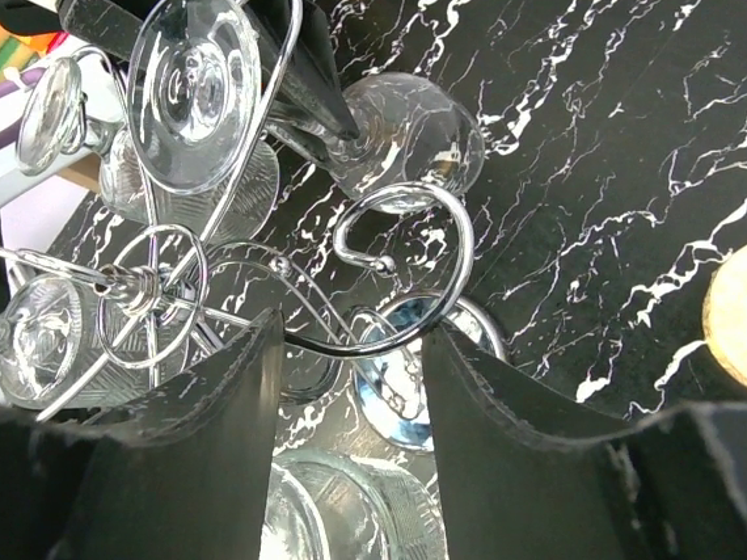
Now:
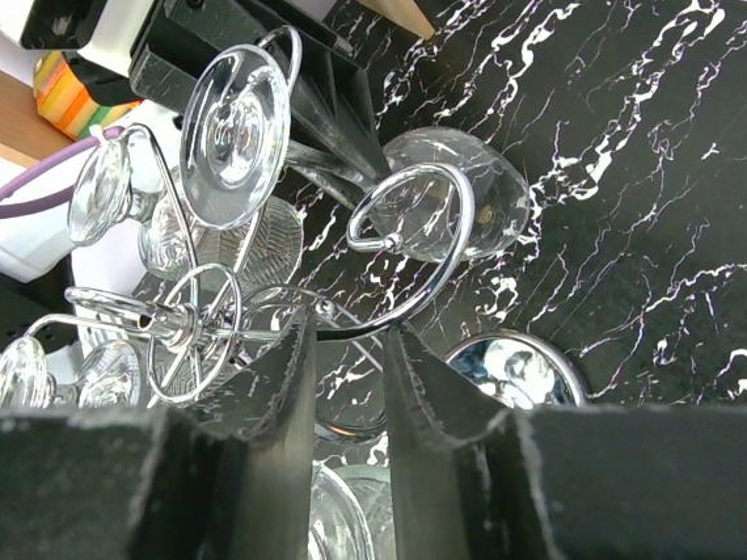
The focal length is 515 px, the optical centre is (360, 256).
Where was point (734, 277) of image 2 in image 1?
[635, 222]
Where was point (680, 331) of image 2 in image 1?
[590, 272]
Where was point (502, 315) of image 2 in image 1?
[432, 264]
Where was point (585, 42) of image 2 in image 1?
[506, 5]
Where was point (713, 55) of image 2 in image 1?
[619, 22]
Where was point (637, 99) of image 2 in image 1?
[553, 60]
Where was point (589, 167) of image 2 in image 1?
[510, 124]
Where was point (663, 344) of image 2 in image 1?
[576, 284]
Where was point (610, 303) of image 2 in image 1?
[529, 249]
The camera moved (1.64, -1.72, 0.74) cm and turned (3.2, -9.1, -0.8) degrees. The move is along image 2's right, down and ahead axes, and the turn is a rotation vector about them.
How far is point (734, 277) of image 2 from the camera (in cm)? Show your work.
In image 1: (635, 222)
Lens distortion: small
With the camera's turn undone = (635, 222) rotated by (-3.2, 9.1, 0.8) degrees = (751, 254)
Parallax in y = 254 - 277 = -23 px
Pixels from centre = 254 - 256 = -2 px
Depth = (focal length × move down - pixels from centre × move ahead) / parallax = (515 × (-1.72) - (-2) × 0.74) / (-23) = (-885.8 - (-1.48)) / (-23) = -884.32 / (-23) = 38.4 cm
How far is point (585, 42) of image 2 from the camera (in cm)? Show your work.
In image 1: (506, 5)
Lens distortion: small
With the camera's turn undone = (506, 5) rotated by (-3.2, 9.1, 0.8) degrees = (598, 29)
Parallax in x = 598 - 585 = 13 px
Pixels from centre = 598 - 360 = 238 px
Depth = (focal length × move right - pixels from centre × move ahead) / parallax = (515 × 1.64 - 238 × 0.74) / 13 = (844.6 - 176.12) / 13 = 668.48 / 13 = 51.4 cm
